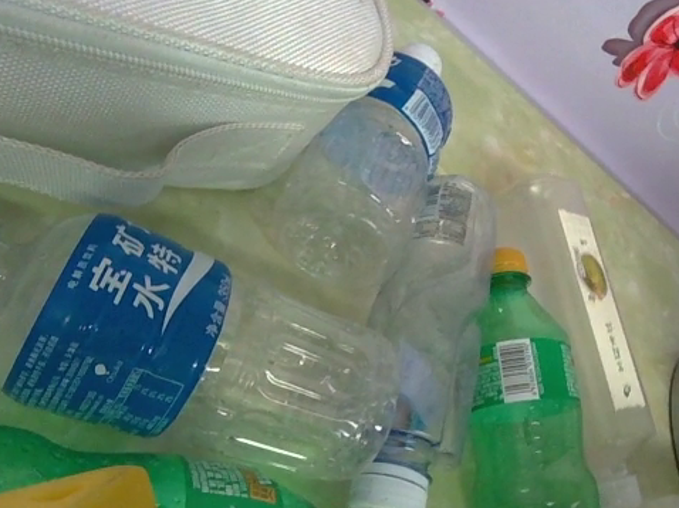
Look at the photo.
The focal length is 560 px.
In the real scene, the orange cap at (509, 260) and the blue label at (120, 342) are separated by 8.4in, point to point.
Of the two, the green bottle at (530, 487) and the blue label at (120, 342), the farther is the green bottle.
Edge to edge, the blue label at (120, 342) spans 1.8in.
